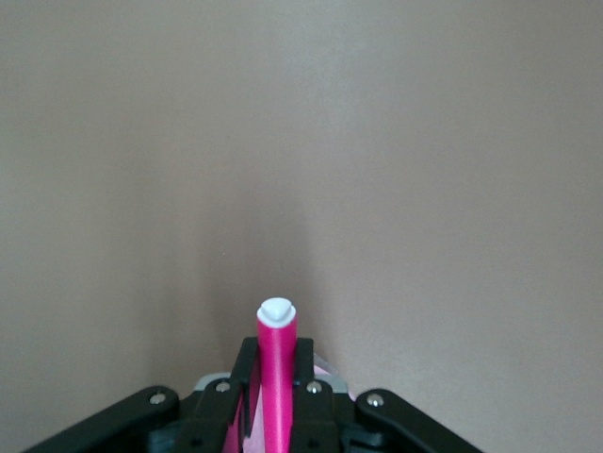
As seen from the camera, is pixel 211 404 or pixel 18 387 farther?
pixel 18 387

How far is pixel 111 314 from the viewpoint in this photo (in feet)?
0.922

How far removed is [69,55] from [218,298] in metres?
0.293

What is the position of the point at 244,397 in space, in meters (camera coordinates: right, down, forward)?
(-0.020, 0.058, 0.124)

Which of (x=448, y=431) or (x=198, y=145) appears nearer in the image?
(x=448, y=431)

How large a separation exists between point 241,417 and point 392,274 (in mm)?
189

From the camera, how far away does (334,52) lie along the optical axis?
349 millimetres

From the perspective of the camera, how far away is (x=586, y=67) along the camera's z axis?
1.090 ft

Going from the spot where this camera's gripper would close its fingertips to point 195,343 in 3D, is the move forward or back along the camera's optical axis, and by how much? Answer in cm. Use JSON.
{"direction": "forward", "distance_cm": 10.8}

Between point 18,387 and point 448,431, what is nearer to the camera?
point 448,431

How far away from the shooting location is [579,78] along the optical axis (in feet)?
1.080

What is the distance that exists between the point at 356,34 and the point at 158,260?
0.280 metres

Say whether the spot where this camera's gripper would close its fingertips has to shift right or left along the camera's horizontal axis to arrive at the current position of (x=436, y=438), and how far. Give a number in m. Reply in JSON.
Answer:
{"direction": "right", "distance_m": 0.045}

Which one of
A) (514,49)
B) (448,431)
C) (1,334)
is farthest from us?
(514,49)

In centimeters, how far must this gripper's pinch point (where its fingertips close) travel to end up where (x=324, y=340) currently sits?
11.2

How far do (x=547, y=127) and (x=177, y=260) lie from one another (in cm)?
33.5

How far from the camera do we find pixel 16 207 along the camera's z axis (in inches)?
12.29

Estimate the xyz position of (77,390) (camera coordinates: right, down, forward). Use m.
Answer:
(-0.166, 0.119, 0.266)

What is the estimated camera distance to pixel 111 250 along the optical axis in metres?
0.297

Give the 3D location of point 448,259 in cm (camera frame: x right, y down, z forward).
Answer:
(11.3, 2.4, 28.4)

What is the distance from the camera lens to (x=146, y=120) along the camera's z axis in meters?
0.333

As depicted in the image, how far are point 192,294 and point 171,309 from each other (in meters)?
0.019

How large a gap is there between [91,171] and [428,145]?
0.296 metres

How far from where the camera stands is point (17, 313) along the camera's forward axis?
284mm

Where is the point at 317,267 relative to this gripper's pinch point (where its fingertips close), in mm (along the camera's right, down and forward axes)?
(21, -29, 123)

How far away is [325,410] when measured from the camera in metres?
0.107

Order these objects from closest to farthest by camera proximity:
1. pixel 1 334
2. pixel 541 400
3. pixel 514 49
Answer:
1. pixel 541 400
2. pixel 1 334
3. pixel 514 49
